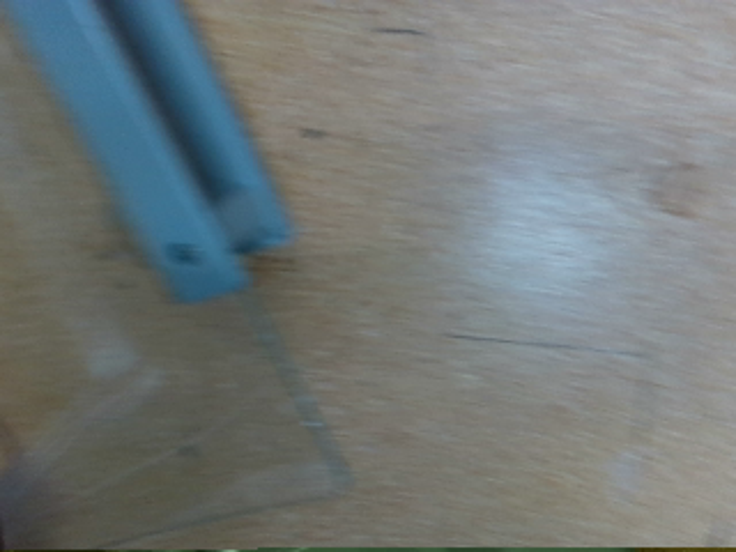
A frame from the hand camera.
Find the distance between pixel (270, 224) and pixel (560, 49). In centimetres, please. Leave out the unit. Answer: 10.5
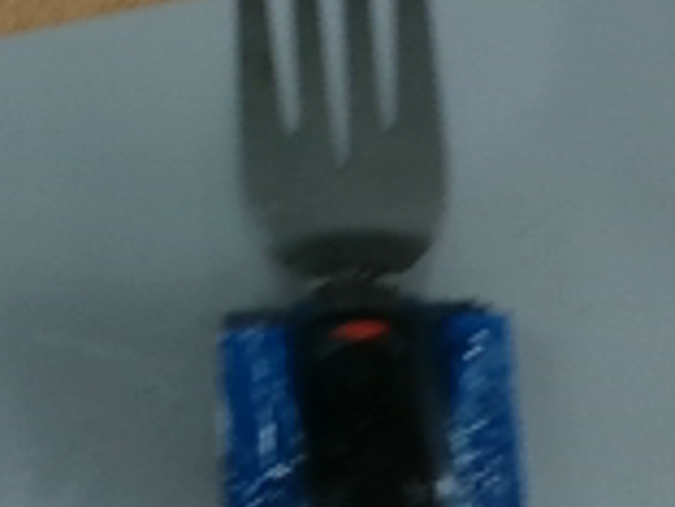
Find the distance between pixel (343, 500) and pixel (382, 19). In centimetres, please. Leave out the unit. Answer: 11.8
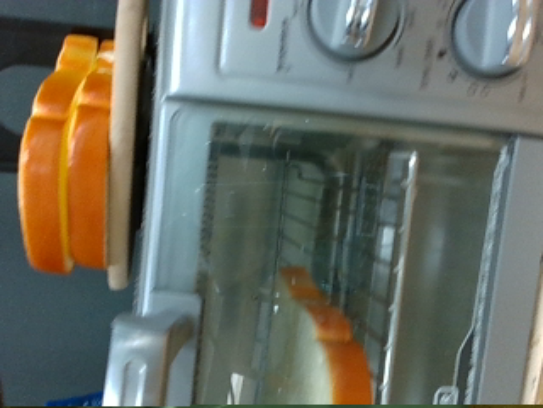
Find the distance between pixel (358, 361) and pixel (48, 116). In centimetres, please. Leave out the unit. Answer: 20.1
